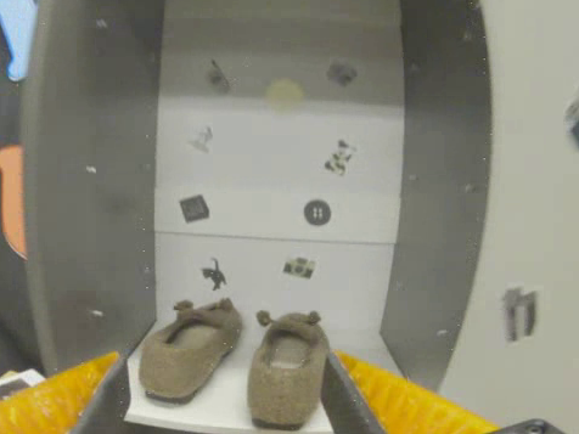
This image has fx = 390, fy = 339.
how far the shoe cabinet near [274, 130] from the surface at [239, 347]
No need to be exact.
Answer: 346 mm
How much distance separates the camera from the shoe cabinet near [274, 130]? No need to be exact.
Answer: 534 mm
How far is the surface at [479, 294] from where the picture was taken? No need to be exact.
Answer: 308 mm
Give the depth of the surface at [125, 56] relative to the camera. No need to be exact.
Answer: 397 mm
